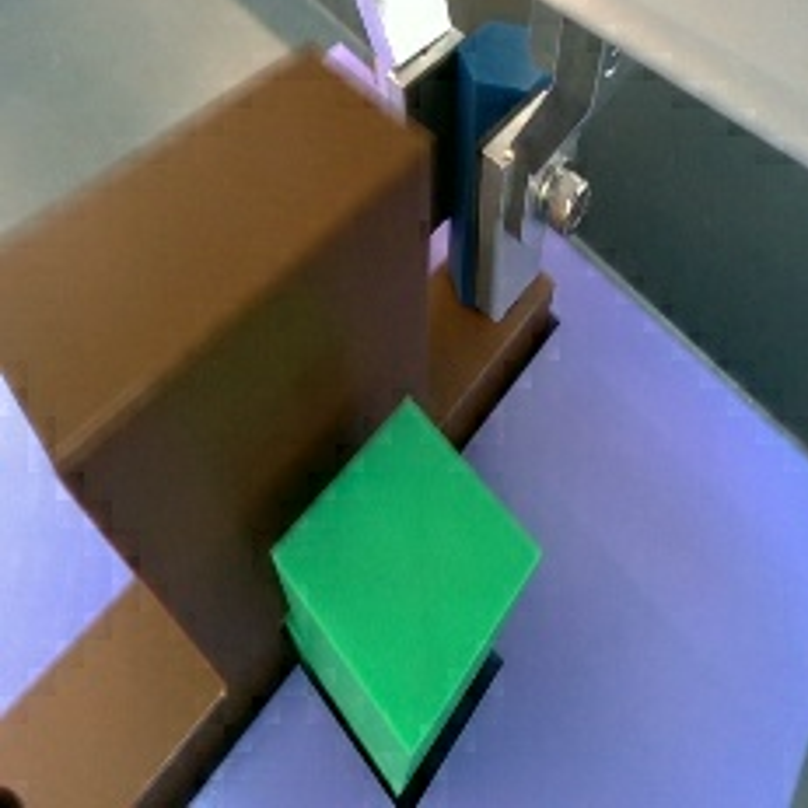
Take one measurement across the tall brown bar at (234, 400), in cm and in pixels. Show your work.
True size ≈ 5.4 cm
Endpoints: (79, 496), (425, 283)
Size in pixels = √((425 − 79)² + (496 − 283)²) = 406 px
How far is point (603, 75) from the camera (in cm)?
9.7
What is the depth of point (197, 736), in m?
0.107
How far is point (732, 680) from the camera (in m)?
0.133
